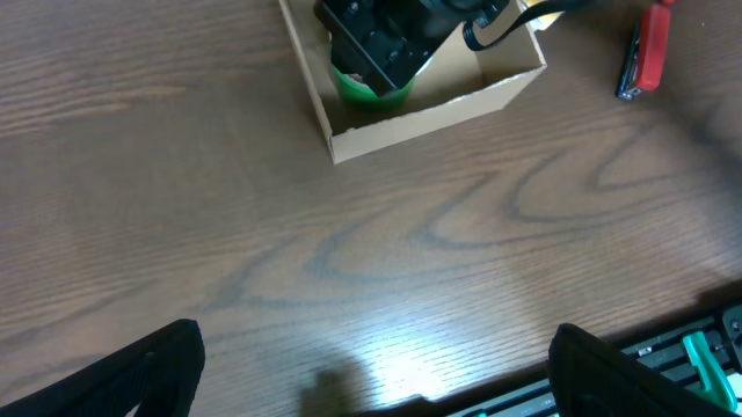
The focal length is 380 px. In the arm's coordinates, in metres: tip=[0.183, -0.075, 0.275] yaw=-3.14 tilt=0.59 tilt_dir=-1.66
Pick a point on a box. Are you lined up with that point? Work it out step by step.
Box: pixel (475, 77)
Spot straight below the gripper: (353, 280)
Gap right in the picture ≈ 0.129 m
Gap up in the picture ≈ 0.220 m
Picture right, in the arm's axes = (cos(yaw), sin(yaw)) = (cos(-3.14), sin(-3.14)) = (-1.000, -0.002)
Picture up, in the arm's axes = (-sin(yaw), cos(yaw)) = (0.002, -1.000)
Move = gap right × picture right + gap up × picture up = 0.129 × (-1.000, -0.002) + 0.220 × (0.002, -1.000) = (-0.129, -0.220) m
Target = tip + move = (0.183, -0.075) + (-0.129, -0.220) = (0.054, -0.295) m
Length of the move = √((-0.129)² + (-0.220)²) = 0.255 m
Lined up (within 0.02 m)? 0.255 ≥ 0.02, so no
